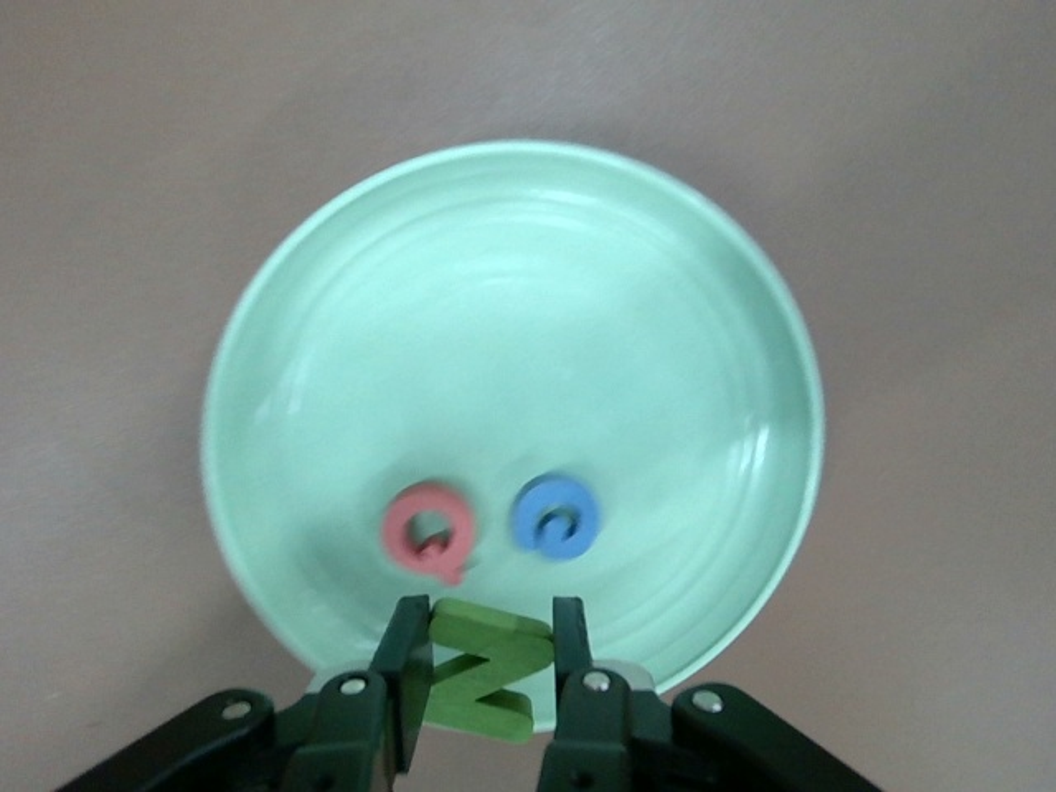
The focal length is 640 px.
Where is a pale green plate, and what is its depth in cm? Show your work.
Position in the image: (513, 266)
Endpoints: (204, 402), (824, 426)
Size in pixels = sqrt((824 - 204)**2 + (426 - 402)**2) = 620 px
True size ~ 19.5 cm
Depth = focal length * true size / size in pixels = 640 * 19.5 / 620 = 20.1 cm
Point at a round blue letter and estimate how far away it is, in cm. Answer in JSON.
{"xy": [556, 517], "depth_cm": 22.8}
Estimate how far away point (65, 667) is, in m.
0.238
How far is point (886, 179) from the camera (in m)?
0.218
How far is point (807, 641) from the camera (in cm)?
25.8
